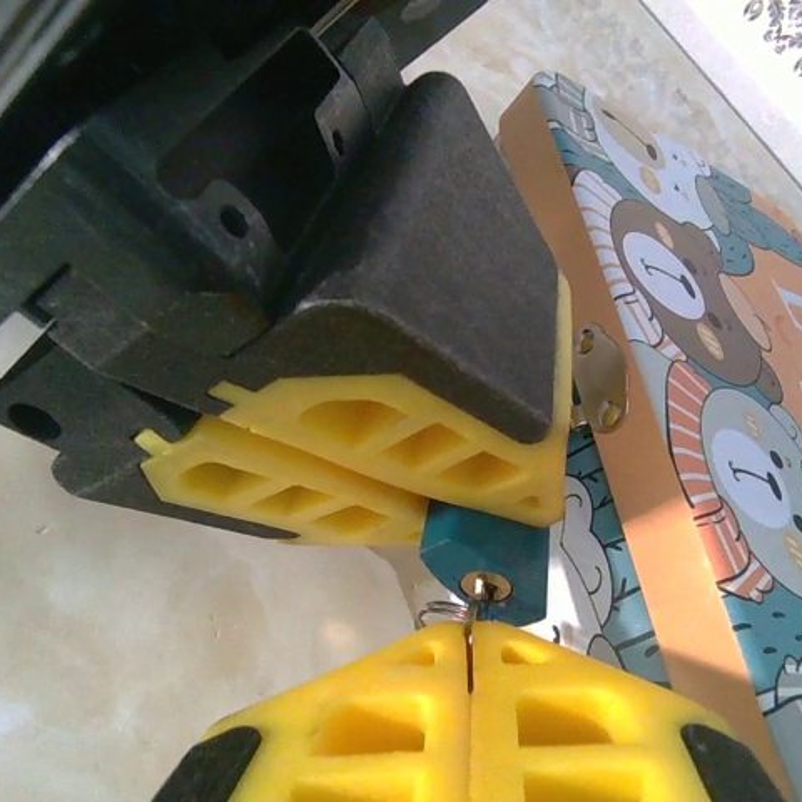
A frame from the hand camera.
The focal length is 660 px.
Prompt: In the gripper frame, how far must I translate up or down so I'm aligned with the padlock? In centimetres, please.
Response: Up: 0.9 centimetres

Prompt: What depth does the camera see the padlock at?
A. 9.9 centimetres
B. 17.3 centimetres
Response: A

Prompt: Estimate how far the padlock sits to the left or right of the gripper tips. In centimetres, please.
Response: Right: 0.3 centimetres

